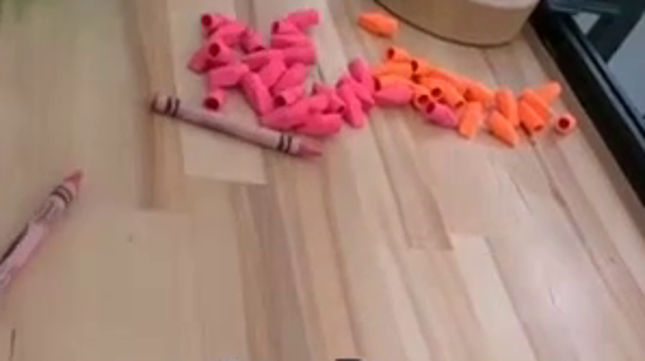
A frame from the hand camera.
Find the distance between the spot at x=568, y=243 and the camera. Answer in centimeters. 40.8 cm
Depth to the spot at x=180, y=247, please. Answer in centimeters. 30.2 cm
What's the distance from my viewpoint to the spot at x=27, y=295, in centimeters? 25.6 cm
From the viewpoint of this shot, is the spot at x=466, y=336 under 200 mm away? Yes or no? no
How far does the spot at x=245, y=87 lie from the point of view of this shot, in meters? 0.390 m
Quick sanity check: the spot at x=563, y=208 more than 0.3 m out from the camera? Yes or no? yes
